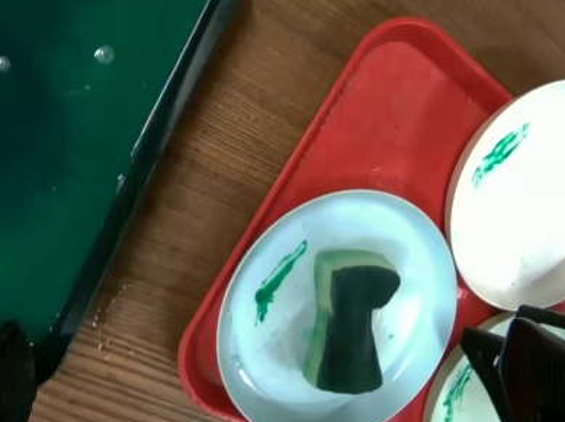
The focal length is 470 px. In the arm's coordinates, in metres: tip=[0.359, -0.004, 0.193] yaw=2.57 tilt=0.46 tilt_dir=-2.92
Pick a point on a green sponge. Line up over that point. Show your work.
Green sponge: at (356, 273)
Spot straight below the gripper: (155, 190)
Offset right in the picture ≈ 0.123 m
Offset up in the picture ≈ -0.054 m
Picture right, in the arm's axes = (cos(yaw), sin(yaw)) = (cos(2.57), sin(2.57)) = (-0.841, 0.541)
Picture up, in the arm's axes = (-sin(yaw), cos(yaw)) = (-0.541, -0.841)
Move = offset right · picture right + offset up · picture up = 0.123 · (-0.841, 0.541) + (-0.054) · (-0.541, -0.841) = (-0.074, 0.112) m
New position = tip + move = (0.359, -0.004) + (-0.074, 0.112) = (0.285, 0.108) m
Length of the move = √((-0.074)² + 0.112²) = 0.134 m
Already lined up (within 0.02 m)? 0.134 ≥ 0.02, so no
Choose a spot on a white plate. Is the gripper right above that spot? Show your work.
White plate: at (359, 219)
Spot straight below the gripper: (155, 190)
Offset right in the picture ≈ 0.140 m
Offset up in the picture ≈ -0.026 m
Picture right, in the arm's axes = (cos(yaw), sin(yaw)) = (cos(2.57), sin(2.57)) = (-0.841, 0.541)
Picture up, in the arm's axes = (-sin(yaw), cos(yaw)) = (-0.541, -0.841)
Move = offset right · picture right + offset up · picture up = 0.140 · (-0.841, 0.541) + (-0.026) · (-0.541, -0.841) = (-0.104, 0.098) m
New position = tip + move = (0.359, -0.004) + (-0.104, 0.098) = (0.255, 0.094) m
Length of the move = √((-0.104)² + 0.098²) = 0.143 m
Lined up (within 0.02 m)? 0.143 ≥ 0.02, so no
